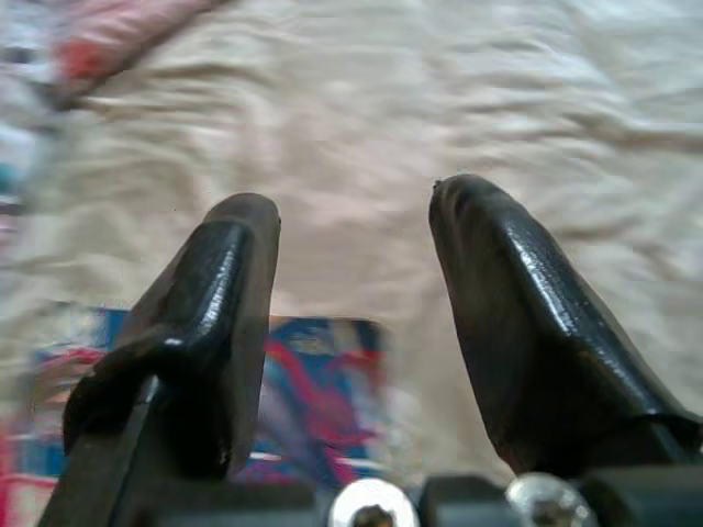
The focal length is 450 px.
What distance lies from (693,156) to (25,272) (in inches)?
19.16

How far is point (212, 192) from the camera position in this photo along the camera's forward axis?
13.02 inches

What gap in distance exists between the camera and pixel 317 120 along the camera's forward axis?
364 millimetres

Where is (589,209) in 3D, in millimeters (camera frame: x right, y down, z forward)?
(166, -36, 303)

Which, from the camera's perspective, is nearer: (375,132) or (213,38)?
(375,132)

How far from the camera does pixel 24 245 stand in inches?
12.61

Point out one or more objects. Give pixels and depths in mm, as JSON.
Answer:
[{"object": "comic book", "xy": [297, 390], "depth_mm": 239}]

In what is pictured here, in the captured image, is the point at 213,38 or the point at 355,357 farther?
the point at 213,38

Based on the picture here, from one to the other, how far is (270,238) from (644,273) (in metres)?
0.281

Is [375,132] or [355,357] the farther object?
[375,132]

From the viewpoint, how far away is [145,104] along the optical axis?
1.263 ft

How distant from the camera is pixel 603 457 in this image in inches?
2.50

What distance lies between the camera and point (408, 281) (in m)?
0.283

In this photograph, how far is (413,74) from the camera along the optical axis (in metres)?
0.386

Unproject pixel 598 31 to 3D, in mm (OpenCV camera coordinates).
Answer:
(227, -209, 397)

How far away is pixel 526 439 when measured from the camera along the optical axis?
0.066 metres

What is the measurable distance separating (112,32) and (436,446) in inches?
17.33

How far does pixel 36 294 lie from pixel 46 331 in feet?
0.109
